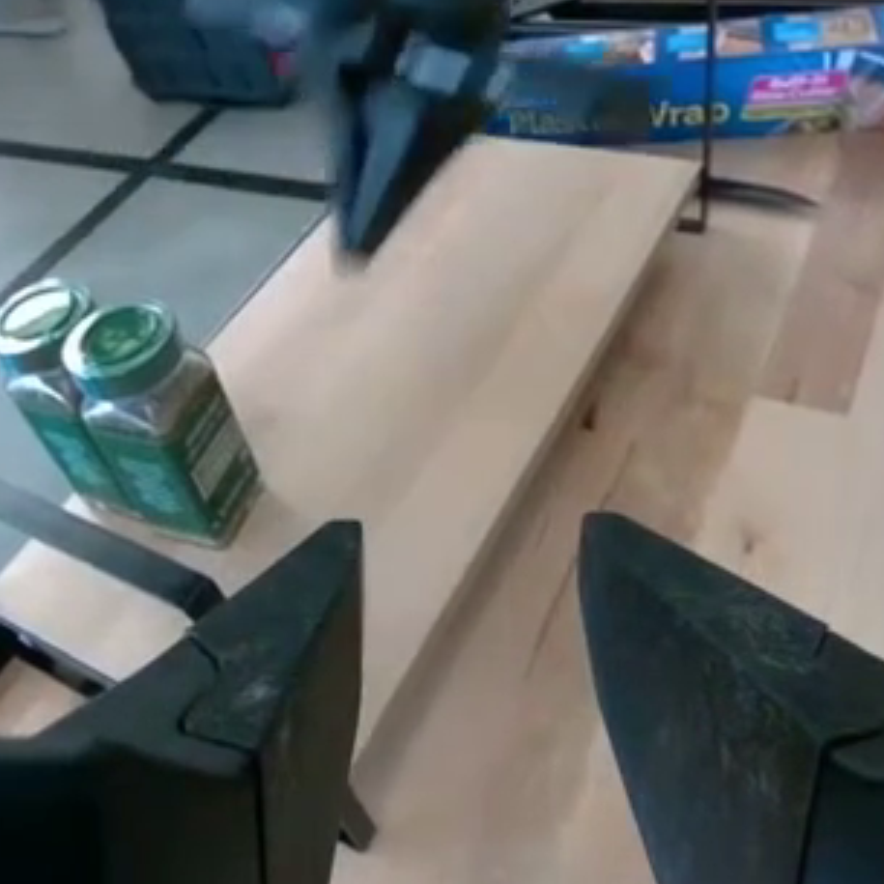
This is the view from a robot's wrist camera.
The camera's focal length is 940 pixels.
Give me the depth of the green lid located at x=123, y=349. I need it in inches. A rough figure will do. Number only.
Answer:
14
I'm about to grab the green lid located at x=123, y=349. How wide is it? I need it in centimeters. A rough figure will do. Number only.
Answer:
4
